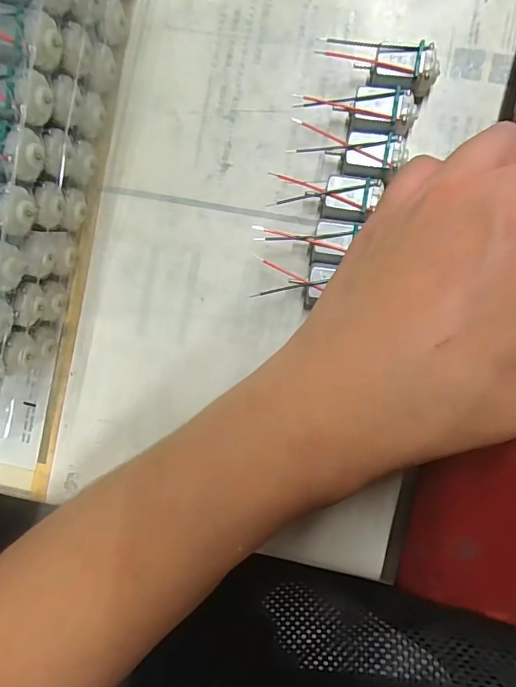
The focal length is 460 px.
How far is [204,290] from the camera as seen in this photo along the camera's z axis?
0.23m

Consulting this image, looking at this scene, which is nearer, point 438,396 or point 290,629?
point 438,396

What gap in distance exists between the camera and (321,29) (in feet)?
0.71

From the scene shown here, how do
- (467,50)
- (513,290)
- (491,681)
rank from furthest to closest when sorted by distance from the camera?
(491,681)
(467,50)
(513,290)

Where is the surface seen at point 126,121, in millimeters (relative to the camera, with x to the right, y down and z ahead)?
(-64, -108, 226)

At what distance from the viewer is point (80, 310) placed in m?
0.23

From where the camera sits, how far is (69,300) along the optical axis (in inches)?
9.01

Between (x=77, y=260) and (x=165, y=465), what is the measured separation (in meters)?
0.12

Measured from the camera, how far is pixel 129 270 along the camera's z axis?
227mm

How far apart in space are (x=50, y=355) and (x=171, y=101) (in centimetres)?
13.6

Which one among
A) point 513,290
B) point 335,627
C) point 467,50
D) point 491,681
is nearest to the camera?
point 513,290

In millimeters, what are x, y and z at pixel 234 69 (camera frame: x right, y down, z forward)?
(-11, -131, 221)

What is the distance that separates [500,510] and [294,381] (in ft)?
0.36

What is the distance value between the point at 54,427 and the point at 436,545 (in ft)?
0.61

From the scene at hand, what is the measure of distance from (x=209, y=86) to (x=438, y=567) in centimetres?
23.8

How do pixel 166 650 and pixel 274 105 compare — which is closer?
pixel 274 105

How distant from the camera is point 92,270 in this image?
23.1 cm

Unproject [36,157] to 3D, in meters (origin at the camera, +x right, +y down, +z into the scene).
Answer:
(-0.087, -0.074, 0.183)

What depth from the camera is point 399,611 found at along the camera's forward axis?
0.27m

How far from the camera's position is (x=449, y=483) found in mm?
191

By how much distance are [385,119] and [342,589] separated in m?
0.26

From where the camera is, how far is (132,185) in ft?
0.74
